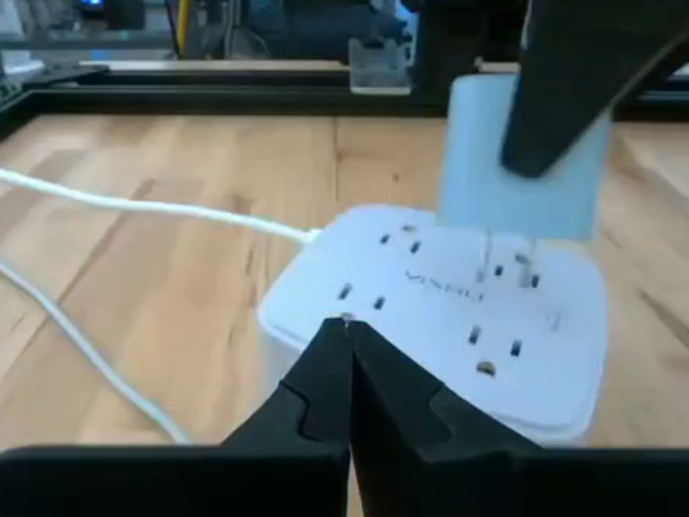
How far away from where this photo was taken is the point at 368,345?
0.093 m

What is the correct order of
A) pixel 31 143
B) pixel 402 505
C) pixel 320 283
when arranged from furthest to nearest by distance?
pixel 31 143 → pixel 320 283 → pixel 402 505

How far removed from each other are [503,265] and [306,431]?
14.0 cm

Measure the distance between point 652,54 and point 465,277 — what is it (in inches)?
3.28

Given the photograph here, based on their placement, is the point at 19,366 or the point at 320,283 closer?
the point at 320,283

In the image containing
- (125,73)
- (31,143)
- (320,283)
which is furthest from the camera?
(125,73)

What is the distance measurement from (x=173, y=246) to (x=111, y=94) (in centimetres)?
22.8

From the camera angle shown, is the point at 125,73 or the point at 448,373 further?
the point at 125,73

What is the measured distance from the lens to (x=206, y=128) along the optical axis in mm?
406

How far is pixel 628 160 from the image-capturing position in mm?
371

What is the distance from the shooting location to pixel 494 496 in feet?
0.145

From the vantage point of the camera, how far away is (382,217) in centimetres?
20.0

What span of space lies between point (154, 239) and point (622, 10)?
0.779 ft

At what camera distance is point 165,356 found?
20.5cm

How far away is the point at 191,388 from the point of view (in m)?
0.192

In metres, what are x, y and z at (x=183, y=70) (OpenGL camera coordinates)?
(-0.157, 0.184, -0.475)

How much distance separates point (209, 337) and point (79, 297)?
0.244ft

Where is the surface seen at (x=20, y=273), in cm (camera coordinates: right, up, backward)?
(-17.0, -0.8, -24.7)

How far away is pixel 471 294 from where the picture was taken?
0.560 feet

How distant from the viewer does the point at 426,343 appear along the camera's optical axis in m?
0.153

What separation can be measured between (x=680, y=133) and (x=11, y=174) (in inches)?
19.91

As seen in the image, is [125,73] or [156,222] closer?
[156,222]

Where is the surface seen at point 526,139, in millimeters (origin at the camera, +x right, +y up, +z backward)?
(49, 32, -139)
